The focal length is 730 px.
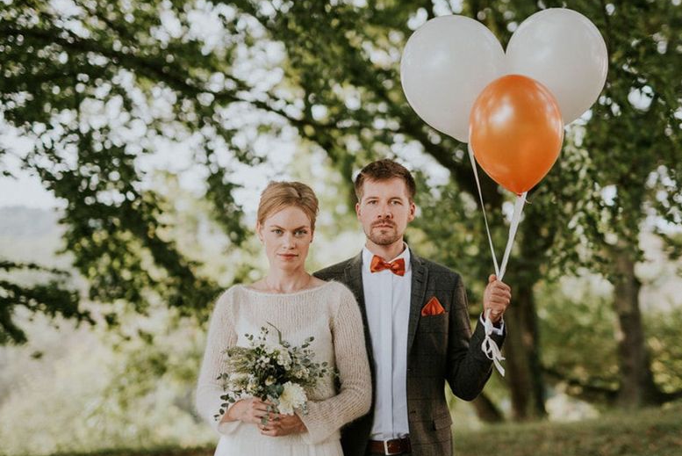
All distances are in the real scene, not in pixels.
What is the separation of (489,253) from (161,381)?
14.2 m

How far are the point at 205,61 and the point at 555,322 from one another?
13.6 metres

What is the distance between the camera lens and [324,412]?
2.96m

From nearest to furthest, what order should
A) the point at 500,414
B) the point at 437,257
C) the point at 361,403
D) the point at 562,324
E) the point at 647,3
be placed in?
the point at 361,403, the point at 647,3, the point at 437,257, the point at 500,414, the point at 562,324

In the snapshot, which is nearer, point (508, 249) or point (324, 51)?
point (508, 249)

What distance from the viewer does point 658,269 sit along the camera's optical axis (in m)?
18.7

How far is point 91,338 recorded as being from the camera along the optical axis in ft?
91.3

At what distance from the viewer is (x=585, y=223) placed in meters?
6.34

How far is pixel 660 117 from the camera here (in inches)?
240

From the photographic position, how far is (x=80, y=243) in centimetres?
727

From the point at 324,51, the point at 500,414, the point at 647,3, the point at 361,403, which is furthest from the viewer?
the point at 500,414

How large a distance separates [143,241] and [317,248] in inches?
381

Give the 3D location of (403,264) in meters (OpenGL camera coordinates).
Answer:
(0.29, -0.17, -3.43)

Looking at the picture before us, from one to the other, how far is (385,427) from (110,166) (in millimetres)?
4350

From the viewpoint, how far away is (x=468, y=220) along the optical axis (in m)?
9.72

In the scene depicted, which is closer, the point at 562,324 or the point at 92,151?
the point at 92,151

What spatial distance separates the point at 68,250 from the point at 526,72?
5.12 meters

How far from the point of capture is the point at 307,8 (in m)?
7.50

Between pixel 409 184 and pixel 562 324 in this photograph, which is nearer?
pixel 409 184

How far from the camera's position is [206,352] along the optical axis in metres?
3.19

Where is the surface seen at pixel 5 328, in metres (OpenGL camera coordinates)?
(-3.21, -0.96, -7.00)

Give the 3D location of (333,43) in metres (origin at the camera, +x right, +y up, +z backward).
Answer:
(-0.07, 1.95, -7.78)

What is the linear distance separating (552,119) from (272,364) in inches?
67.0
